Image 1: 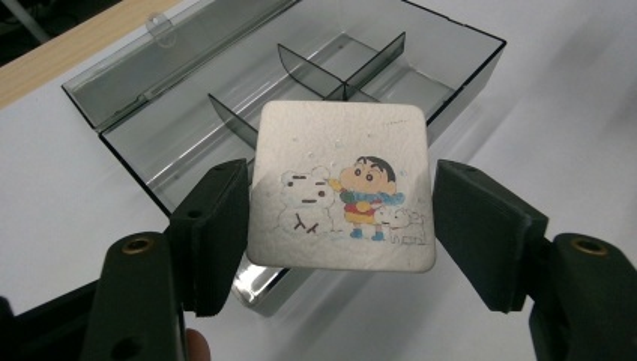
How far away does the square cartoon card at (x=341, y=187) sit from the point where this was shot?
About 9.4 cm.
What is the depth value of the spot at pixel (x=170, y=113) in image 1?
About 23.0 cm.
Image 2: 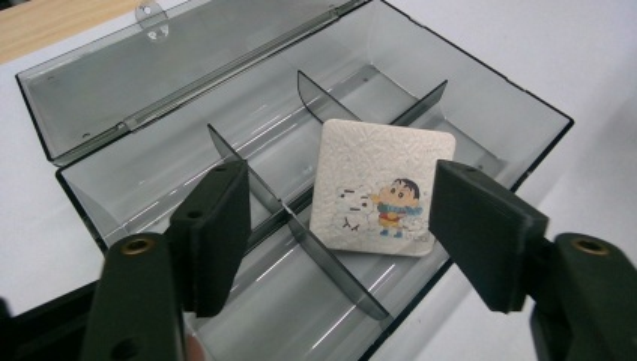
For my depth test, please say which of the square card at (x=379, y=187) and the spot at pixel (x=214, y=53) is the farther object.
The spot at pixel (x=214, y=53).
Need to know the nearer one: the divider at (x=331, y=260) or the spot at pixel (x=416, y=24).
The divider at (x=331, y=260).
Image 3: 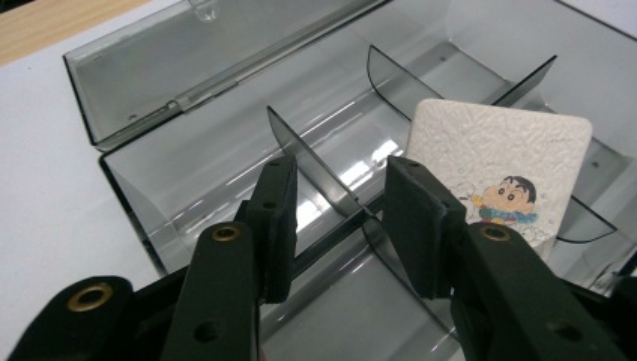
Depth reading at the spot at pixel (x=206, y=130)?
About 16.3 cm.
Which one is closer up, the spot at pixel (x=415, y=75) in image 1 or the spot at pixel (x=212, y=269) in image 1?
The spot at pixel (x=212, y=269) in image 1.
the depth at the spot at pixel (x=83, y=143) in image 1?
About 22.3 cm.
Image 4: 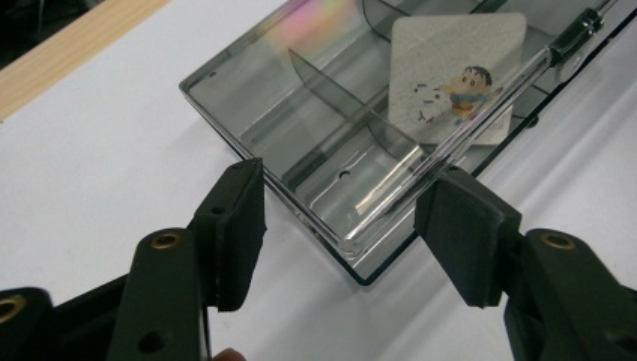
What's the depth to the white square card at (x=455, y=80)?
About 15.2 cm.
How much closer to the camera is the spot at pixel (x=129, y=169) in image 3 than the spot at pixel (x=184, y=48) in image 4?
8.3 cm.
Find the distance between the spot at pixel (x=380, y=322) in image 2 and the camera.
About 13.4 cm.
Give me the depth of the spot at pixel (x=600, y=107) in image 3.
About 14.5 cm.
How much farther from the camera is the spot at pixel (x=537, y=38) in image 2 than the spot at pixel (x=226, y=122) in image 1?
3.6 cm.
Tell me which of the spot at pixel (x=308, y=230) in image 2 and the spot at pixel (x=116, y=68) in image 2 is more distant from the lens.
The spot at pixel (x=116, y=68) in image 2.
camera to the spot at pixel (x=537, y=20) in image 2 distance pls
About 26.2 cm.
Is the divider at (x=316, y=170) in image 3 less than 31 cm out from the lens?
Yes.
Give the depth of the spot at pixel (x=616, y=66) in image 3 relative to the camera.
About 13.2 cm.
